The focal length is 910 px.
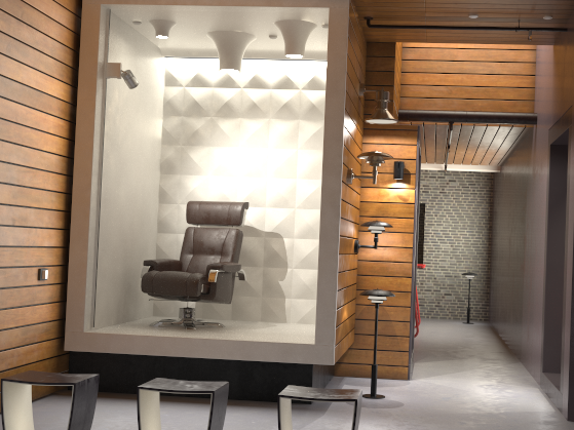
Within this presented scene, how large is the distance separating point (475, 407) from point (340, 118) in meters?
2.41

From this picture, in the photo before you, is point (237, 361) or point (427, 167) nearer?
point (237, 361)

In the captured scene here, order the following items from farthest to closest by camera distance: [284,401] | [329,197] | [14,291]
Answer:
[329,197], [14,291], [284,401]

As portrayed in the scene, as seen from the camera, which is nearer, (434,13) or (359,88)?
(434,13)

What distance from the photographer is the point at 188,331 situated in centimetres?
713

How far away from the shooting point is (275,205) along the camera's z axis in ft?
27.4

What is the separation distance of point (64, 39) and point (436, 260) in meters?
10.3

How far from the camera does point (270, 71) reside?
27.6ft

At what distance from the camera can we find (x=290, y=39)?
7.14m

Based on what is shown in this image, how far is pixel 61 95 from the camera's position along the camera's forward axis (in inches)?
265

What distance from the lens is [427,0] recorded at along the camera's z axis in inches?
268

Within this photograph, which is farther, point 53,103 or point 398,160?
point 398,160

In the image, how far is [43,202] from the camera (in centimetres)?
650

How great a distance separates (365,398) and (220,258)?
1.78 m

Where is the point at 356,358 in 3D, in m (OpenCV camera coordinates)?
(0.64, 1.30, 8.23)

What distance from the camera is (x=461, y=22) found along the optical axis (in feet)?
24.2

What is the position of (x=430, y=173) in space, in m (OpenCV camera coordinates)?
(2.54, -0.73, 15.94)

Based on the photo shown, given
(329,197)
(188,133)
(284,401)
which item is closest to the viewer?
(284,401)

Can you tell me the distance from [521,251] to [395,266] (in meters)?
2.67

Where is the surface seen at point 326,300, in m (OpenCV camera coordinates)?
(0.28, 0.62, 6.56)

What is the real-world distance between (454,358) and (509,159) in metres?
3.59

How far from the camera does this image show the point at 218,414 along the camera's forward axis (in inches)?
194

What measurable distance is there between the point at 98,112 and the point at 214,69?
182 centimetres
